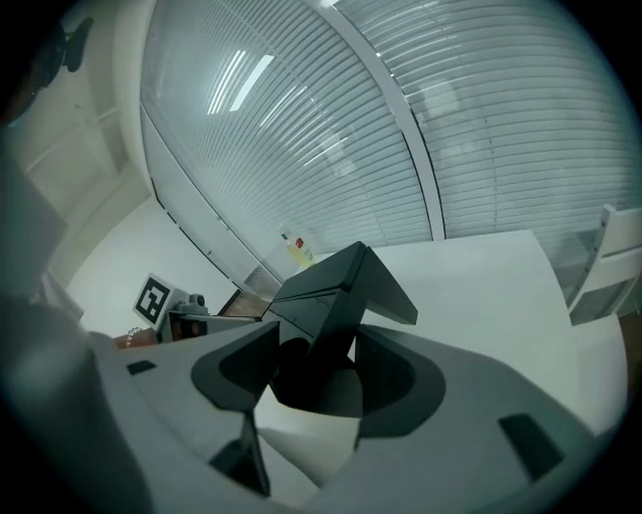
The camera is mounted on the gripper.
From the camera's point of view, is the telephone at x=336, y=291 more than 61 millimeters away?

yes

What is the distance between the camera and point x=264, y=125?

about 377 millimeters

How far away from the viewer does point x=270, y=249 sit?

about 918 millimeters

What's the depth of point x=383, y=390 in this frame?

about 65 millimeters

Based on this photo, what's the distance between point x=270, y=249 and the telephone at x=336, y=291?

about 882 millimeters

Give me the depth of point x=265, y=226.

about 769 millimeters

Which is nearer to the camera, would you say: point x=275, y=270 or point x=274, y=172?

point x=274, y=172

